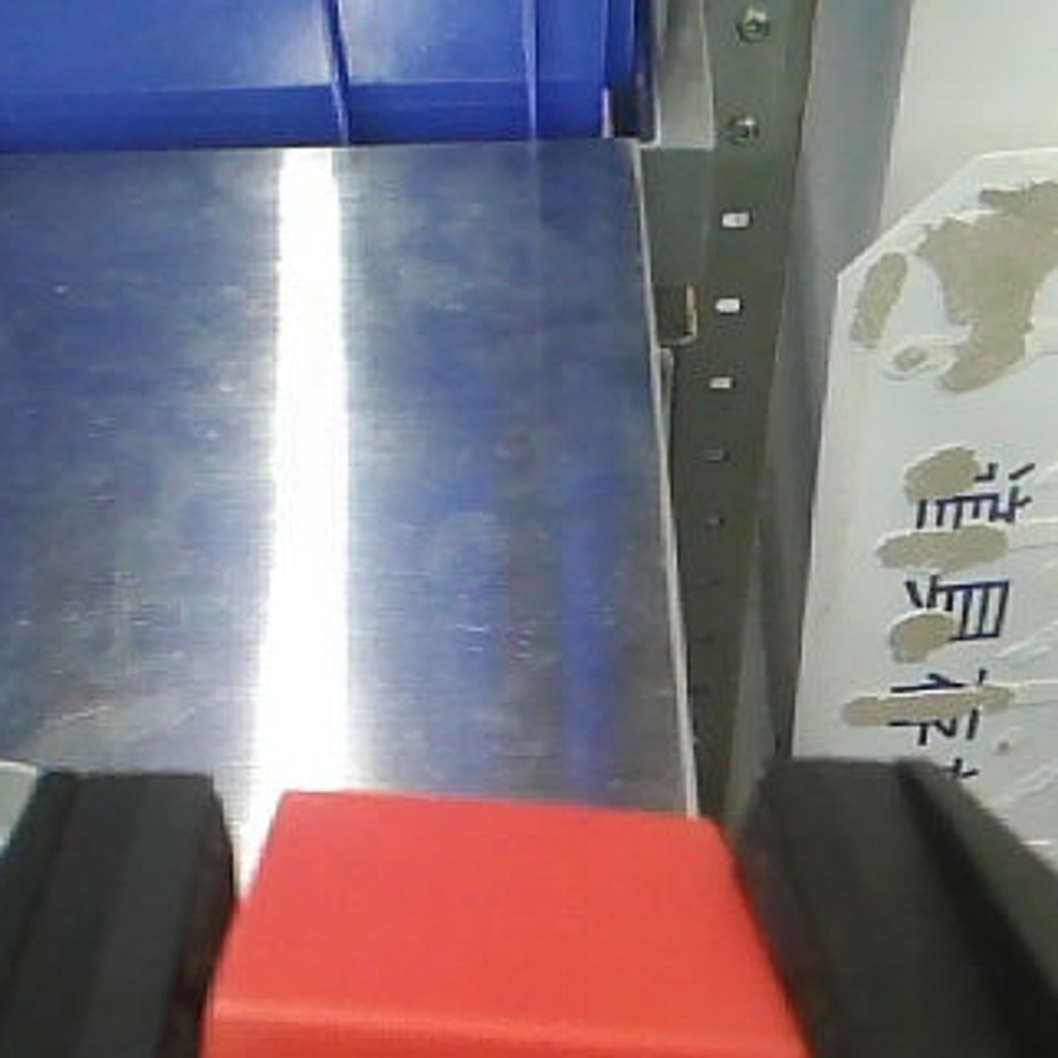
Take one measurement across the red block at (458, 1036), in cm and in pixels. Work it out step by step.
True size ≈ 3.2 cm
Edges: (205, 1036), (800, 1036)
Size in pixels = 800 - 205 = 595 px
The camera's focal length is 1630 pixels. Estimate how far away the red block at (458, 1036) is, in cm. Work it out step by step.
Distance = focal length × true size / size in pixels = 1630 × 3.2 / 595 = 8.8 cm
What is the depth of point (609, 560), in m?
0.42
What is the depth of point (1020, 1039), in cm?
8.5
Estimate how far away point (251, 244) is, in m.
0.53
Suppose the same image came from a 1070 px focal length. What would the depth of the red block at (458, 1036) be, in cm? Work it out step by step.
Distance = focal length × true size / size in pixels = 1070 × 3.2 / 595 = 5.8 cm
